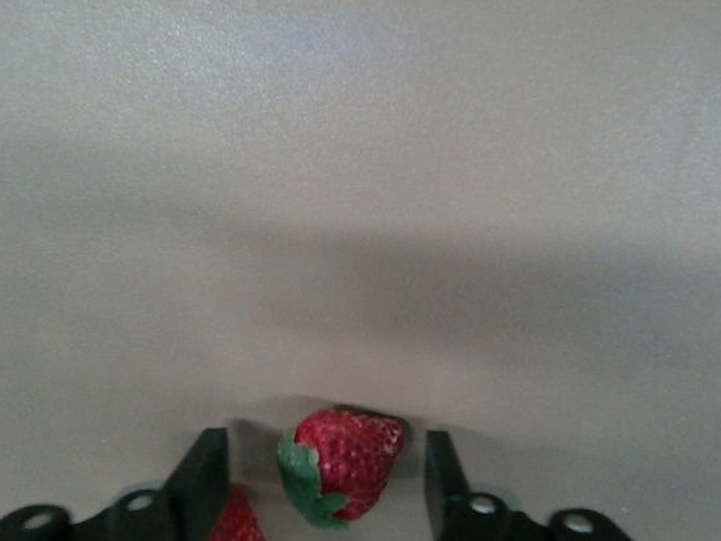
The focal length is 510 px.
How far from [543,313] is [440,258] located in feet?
0.113

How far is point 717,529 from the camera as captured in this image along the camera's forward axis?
156 millimetres

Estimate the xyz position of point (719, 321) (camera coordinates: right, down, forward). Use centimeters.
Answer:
(10.4, 1.5, 14.5)

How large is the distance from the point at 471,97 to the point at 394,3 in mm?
32

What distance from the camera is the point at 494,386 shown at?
0.499 ft

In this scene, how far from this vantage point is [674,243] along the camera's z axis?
14.2 cm

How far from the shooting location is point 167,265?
151 millimetres

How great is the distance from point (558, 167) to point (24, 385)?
0.177 m

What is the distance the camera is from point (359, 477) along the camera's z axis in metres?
0.135

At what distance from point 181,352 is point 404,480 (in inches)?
3.18

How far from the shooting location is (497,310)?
0.486ft

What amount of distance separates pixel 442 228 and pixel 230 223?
62 mm

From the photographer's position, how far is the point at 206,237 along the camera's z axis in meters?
0.149

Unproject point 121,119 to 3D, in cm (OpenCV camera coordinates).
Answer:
(-6.9, -4.3, 14.4)

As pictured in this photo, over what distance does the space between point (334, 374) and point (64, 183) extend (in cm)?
9.9

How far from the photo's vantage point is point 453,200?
143 millimetres

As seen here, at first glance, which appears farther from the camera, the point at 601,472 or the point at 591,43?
the point at 601,472

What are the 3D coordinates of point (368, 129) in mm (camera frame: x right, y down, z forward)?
(2, -39, 141)

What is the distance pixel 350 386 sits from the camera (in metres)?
0.155
